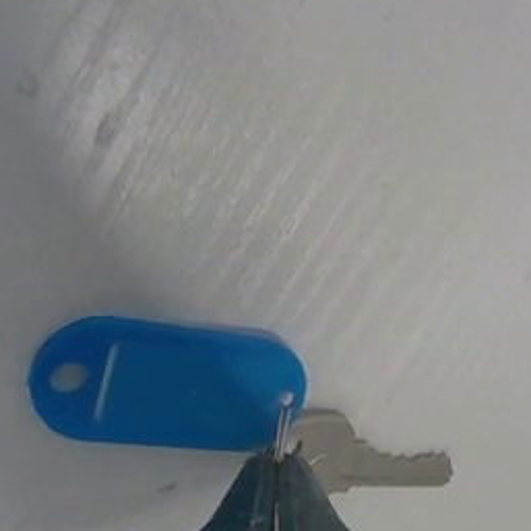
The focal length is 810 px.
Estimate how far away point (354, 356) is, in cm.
15.3
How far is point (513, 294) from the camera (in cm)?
16.3
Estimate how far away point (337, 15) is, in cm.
11.8
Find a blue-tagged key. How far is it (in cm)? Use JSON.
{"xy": [125, 381], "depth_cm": 13.2}
